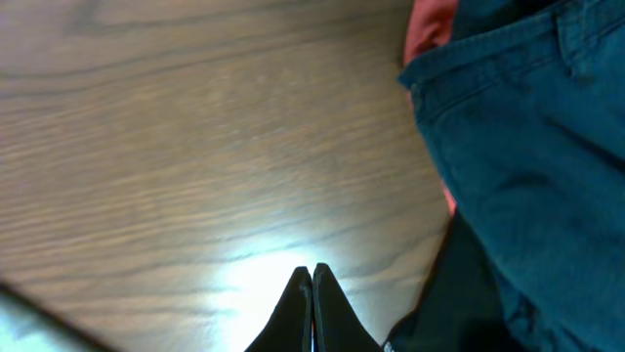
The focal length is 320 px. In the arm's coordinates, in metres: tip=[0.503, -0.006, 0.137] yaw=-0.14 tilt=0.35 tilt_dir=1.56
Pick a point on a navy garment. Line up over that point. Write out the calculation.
Navy garment: pixel (518, 89)
Spot straight below the gripper: (319, 205)
Gap right in the picture ≈ 0.102 m
Gap up in the picture ≈ 0.074 m
Picture right, in the arm's axes = (cos(yaw), sin(yaw)) = (cos(-0.14), sin(-0.14)) = (0.990, -0.140)
Picture up, in the arm's axes = (-sin(yaw), cos(yaw)) = (0.140, 0.990)
Move = gap right × picture right + gap up × picture up = 0.102 × (0.990, -0.140) + 0.074 × (0.140, 0.990) = (0.111, 0.059) m
Target = tip + move = (0.503, -0.006) + (0.111, 0.059) = (0.614, 0.053) m
Distance to move = √(0.111² + 0.059²) = 0.126 m
Lined up before moving (within 0.02 m)? 0.126 ≥ 0.02, so no
